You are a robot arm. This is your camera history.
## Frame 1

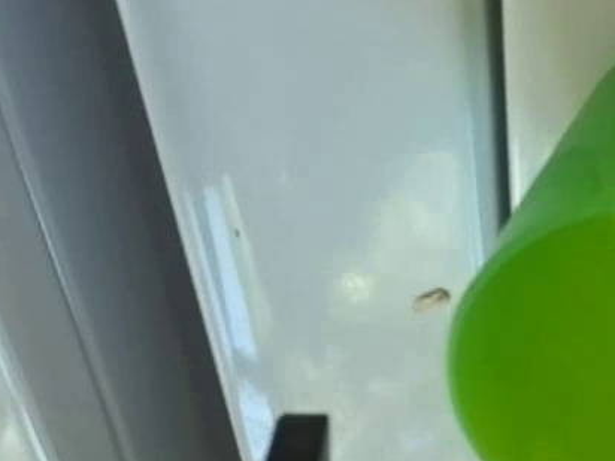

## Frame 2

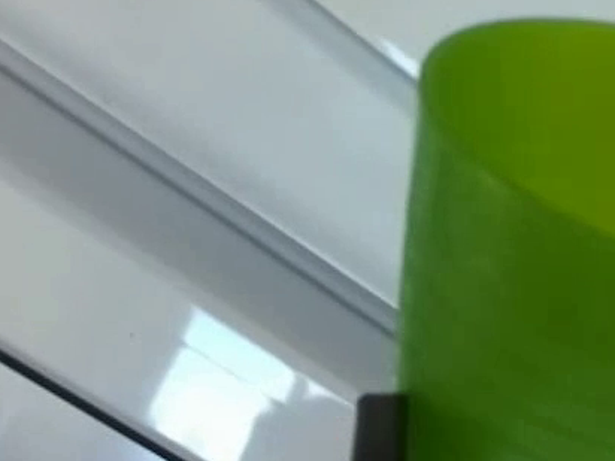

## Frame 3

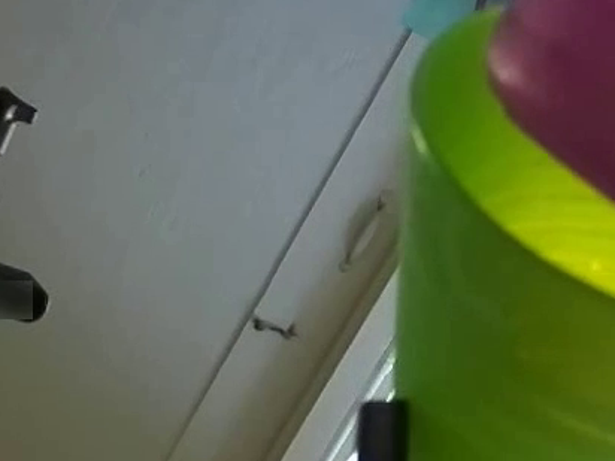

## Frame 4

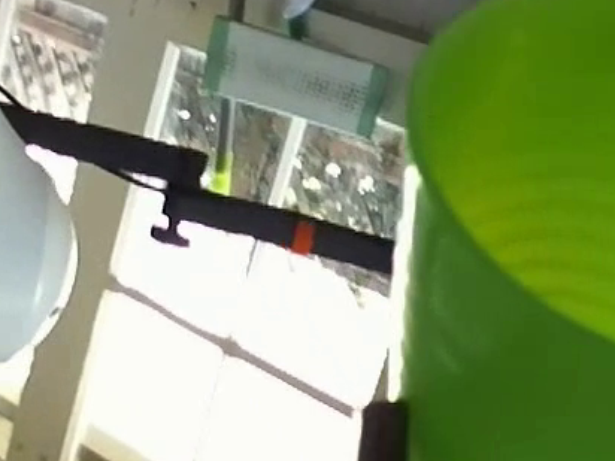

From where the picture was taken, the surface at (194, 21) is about 1.83 meters away.
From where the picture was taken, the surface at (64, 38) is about 2.07 meters away.
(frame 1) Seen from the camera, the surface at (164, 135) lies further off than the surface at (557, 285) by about 0.07 meters.
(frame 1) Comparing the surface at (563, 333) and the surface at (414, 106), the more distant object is the surface at (414, 106).
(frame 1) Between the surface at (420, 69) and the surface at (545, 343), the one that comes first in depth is the surface at (545, 343).
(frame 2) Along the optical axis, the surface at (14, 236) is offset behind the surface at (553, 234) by 0.32 meters.
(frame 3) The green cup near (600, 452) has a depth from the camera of 0.13 meters.
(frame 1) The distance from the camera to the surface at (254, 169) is 0.27 meters.
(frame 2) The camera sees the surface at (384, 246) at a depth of 0.36 meters.
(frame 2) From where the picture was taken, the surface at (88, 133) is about 0.43 meters away.
